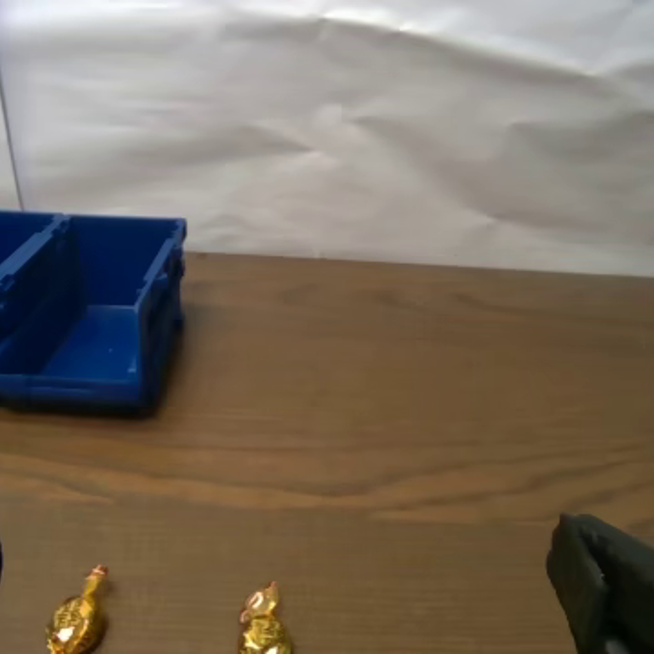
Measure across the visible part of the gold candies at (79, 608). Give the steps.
True size ≈ 2.0 cm
Opposite edges: (56, 608), (105, 610)
Apparent size = sqrt((105 - 56)^2 + (610 - 608)^2) = 49 px
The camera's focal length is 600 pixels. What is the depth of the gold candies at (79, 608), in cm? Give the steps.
Distance from the camera = focal length * true size / apparent size = 600 * 2.0 / 49 = 24.5 cm
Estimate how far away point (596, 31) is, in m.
0.502
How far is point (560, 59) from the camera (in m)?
0.514
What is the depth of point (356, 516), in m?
0.322
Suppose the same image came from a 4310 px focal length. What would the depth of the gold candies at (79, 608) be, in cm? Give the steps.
Distance from the camera = focal length * true size / apparent size = 4310 * 2.0 / 49 = 175.9 cm
